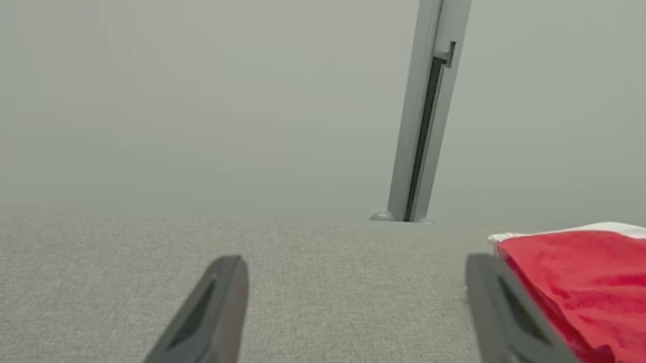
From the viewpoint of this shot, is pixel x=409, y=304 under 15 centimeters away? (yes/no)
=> No.
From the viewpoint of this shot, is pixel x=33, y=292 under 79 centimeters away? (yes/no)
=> Yes.
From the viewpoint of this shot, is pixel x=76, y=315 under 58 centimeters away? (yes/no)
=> Yes.
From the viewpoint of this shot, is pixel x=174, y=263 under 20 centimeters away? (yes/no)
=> No.
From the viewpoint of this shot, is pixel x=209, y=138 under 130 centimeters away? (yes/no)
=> Yes.
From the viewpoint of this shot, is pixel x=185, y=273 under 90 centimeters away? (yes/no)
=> Yes.
